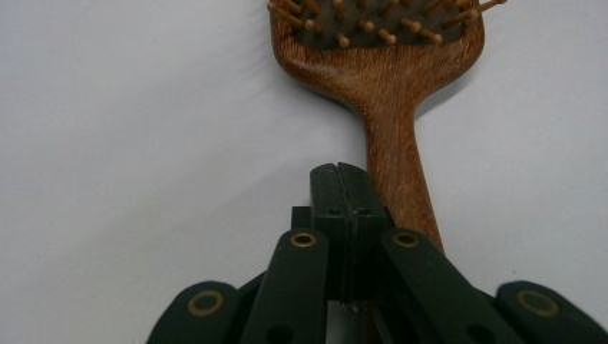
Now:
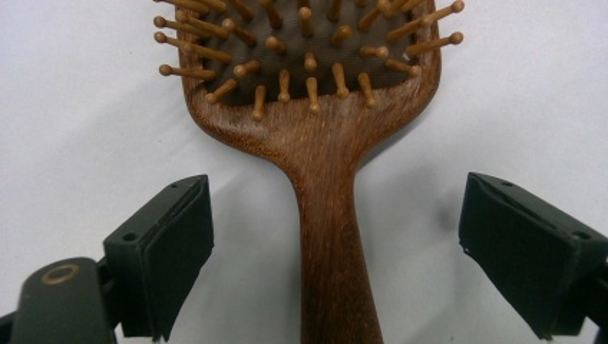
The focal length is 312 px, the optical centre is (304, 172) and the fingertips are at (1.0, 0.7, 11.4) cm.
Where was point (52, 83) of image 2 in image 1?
[149, 46]
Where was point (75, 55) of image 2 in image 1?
[172, 26]
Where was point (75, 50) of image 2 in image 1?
[172, 23]
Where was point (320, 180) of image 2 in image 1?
[388, 107]
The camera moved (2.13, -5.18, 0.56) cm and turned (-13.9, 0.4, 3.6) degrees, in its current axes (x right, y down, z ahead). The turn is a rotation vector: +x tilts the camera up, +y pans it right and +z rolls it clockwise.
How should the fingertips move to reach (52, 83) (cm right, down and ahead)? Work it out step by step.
In image 1: (149, 46)
Lens distortion: small
Corrected for the turn = (149, 46) rotated by (13.9, -0.4, -3.6) degrees = (113, -42)
Parallax in y = -42 - 83 = -125 px
Pixels from centre = -42 - 172 = -214 px
Depth = (focal length · move down - pixels from centre · move ahead) / parallax = (312 · (-5.18) - (-214) · 0.56) / (-125) = (-1616.16 - (-119.84)) / (-125) = -1496.32 / (-125) = 12.0 cm
Right of the camera = (x - centre x) · depth / focal length = (52 - 304) · 12.0 / 312 = -9.7 cm
Down from the camera = (y - centre y) · depth / focal length = (83 - 172) · 12.0 / 312 = -3.4 cm
From the fingertips = (right, down, depth) - fingertips = (-9.7, -3.4, 12.0) - (1.0, 0.7, 11.4) = (-10.7, -4.1, 0.6) cm
If I closed now, would that point be between the fingertips? no
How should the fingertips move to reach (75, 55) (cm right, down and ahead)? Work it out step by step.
In image 1: (172, 26)
Lens distortion: small
Corrected for the turn = (172, 26) rotated by (13.9, -0.4, -3.6) degrees = (135, -70)
Parallax in y = -70 - 55 = -125 px
Pixels from centre = -70 - 172 = -242 px
Depth = (focal length · move down - pixels from centre · move ahead) / parallax = (312 · (-5.18) - (-242) · 0.56) / (-125) = (-1616.16 - (-135.52)) / (-125) = -1480.64 / (-125) = 11.8 cm
Right of the camera ≈ -8.8 cm
Down from the camera ≈ -4.5 cm
From the fingertips = (right, down, depth) - fingertips = (-8.8, -4.5, 11.8) - (1.0, 0.7, 11.4) = (-9.8, -5.2, 0.4) cm
If I closed now, would that point be between the fingertips? no
